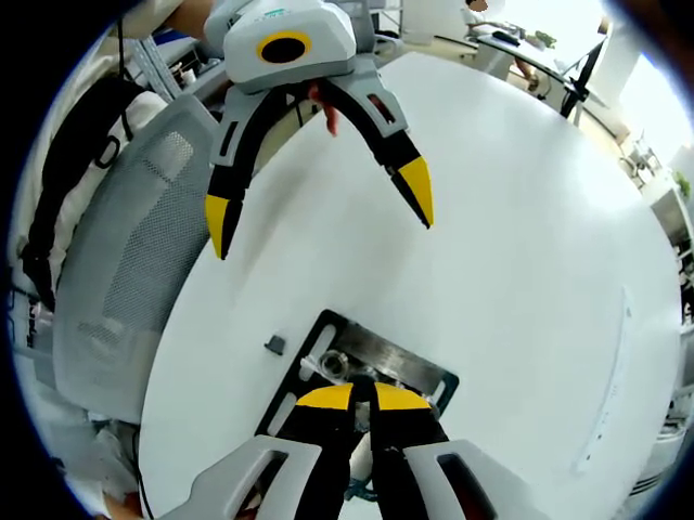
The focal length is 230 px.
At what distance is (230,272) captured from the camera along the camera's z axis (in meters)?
0.224

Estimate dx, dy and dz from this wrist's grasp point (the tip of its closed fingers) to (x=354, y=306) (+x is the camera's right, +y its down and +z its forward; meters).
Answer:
(-0.007, -0.033, 0.081)

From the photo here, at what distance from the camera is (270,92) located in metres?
0.111

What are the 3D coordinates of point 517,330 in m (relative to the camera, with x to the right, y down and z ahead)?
(0.161, 0.057, 0.186)

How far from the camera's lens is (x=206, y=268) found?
0.748 ft

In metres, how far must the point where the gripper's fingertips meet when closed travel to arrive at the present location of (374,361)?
0.025

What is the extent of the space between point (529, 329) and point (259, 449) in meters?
0.248

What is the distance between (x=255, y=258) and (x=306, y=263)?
0.194 feet

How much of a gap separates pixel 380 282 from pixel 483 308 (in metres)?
0.104

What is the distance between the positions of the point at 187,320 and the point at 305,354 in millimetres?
156

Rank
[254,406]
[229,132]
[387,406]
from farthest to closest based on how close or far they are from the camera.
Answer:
[254,406]
[229,132]
[387,406]

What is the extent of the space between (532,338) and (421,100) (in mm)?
389

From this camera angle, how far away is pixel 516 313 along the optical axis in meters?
0.191

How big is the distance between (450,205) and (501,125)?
23.9 cm

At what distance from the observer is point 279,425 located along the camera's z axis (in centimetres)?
17.4

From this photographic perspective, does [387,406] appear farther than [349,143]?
No

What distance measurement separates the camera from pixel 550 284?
19.6 centimetres

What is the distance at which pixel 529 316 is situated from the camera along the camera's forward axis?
0.189 metres

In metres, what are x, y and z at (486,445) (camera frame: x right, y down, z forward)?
(0.128, 0.170, 0.154)

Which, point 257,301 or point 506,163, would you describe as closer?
point 257,301

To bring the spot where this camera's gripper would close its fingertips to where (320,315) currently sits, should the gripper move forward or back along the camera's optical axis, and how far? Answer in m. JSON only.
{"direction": "forward", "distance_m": 0.075}

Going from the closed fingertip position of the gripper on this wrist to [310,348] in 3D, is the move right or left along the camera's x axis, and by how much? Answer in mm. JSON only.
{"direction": "left", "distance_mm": 46}

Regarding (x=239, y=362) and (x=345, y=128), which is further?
(x=345, y=128)

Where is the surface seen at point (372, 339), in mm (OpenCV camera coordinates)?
(10, 45, 156)

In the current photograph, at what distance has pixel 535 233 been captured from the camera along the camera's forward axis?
0.706ft

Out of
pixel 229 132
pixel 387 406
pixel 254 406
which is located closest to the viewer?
pixel 387 406

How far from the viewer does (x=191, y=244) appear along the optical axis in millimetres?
259
